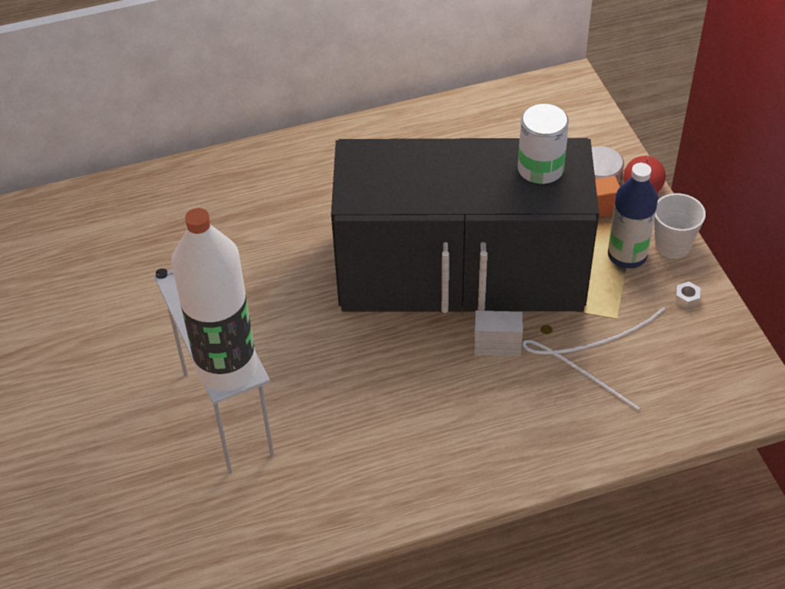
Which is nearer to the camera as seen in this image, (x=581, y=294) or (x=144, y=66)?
(x=581, y=294)

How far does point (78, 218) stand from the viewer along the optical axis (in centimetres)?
240.1

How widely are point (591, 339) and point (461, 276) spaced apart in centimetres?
24.2

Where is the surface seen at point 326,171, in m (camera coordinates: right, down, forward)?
(-0.122, -0.229, 2.464)

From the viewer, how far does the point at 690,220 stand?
230.4 centimetres

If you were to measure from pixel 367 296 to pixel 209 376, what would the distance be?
43.5 centimetres

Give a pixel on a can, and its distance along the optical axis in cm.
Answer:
(543, 143), 203.9 cm

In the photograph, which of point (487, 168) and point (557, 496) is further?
point (487, 168)

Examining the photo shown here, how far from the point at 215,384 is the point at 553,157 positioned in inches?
25.21

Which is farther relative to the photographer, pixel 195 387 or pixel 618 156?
pixel 618 156

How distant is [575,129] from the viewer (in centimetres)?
252.1

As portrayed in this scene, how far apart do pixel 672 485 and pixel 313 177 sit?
1.096 metres

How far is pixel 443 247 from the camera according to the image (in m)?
2.097

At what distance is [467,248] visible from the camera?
2.113 meters

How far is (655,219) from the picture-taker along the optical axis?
226.4cm

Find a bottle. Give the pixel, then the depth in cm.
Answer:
(633, 219), 219.8 cm

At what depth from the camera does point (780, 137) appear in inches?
98.83

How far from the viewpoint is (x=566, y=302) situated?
2.211 metres

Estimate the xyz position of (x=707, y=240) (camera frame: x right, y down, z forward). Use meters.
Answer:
(0.702, -0.120, 2.942)
